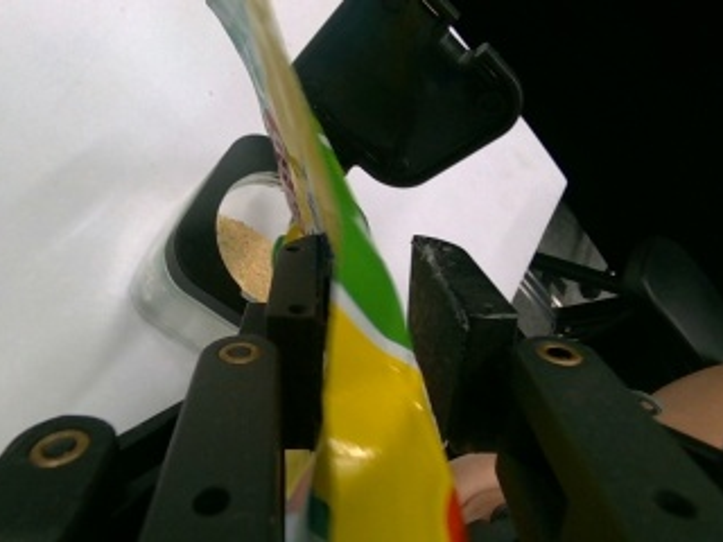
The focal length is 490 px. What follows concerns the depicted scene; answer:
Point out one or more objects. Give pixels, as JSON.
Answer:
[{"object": "bag", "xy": [364, 373]}, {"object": "container", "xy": [229, 240]}]

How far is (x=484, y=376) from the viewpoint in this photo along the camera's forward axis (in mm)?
82

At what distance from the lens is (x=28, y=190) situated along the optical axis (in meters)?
0.214

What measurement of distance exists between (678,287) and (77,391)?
0.439 metres

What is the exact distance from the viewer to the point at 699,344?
16.11 inches

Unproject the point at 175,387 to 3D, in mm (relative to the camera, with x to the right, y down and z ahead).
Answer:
(-92, 57, 234)

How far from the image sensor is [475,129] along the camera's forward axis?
0.605ft

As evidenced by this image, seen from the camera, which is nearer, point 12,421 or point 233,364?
point 233,364

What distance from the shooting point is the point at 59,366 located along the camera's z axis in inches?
8.10

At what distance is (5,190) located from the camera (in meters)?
0.208

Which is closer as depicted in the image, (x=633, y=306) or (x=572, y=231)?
(x=633, y=306)

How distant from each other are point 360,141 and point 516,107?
0.203ft

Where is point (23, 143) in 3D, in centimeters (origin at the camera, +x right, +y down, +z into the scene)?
(-15.9, -6.0, 21.7)

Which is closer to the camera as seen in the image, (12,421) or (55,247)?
(12,421)

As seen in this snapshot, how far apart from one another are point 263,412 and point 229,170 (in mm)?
146

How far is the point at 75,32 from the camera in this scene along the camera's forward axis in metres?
0.243

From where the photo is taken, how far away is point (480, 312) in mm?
79

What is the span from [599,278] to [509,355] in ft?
4.993
